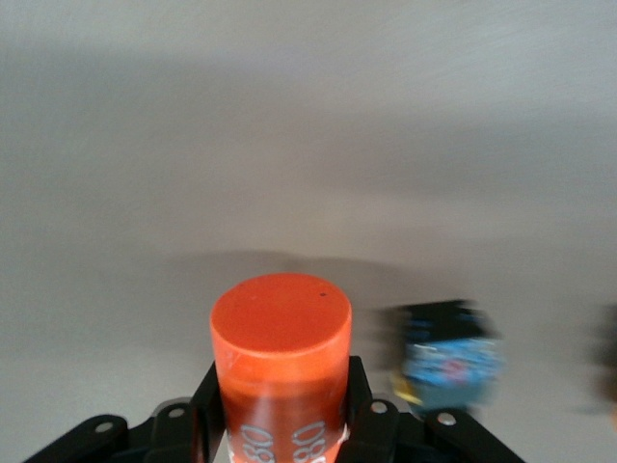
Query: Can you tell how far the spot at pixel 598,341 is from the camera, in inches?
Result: About 7.6 in from the camera.
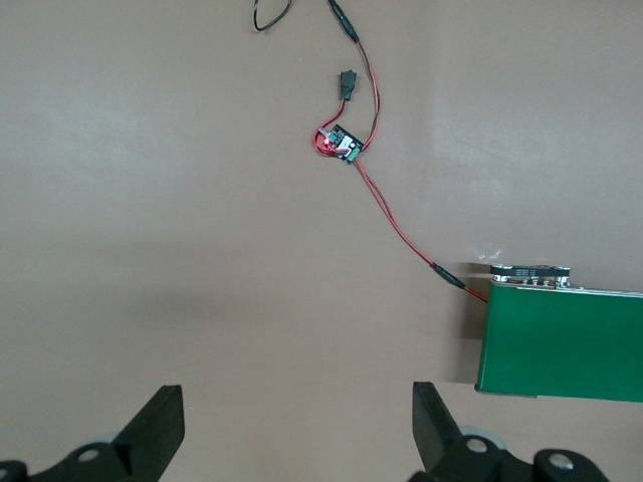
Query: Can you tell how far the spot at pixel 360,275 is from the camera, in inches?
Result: About 22.8 in from the camera.
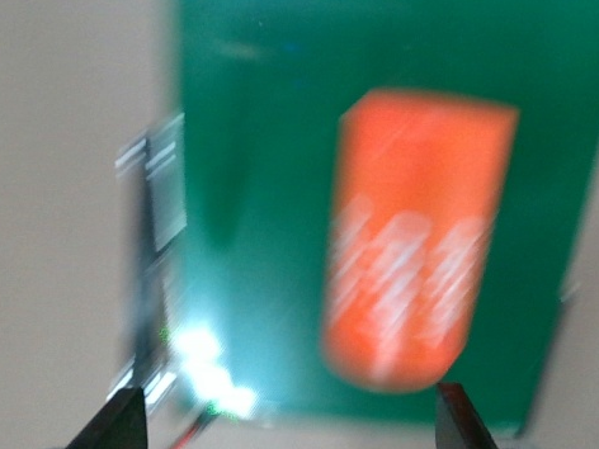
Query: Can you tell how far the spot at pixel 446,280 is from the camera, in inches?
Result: About 6.7 in from the camera.
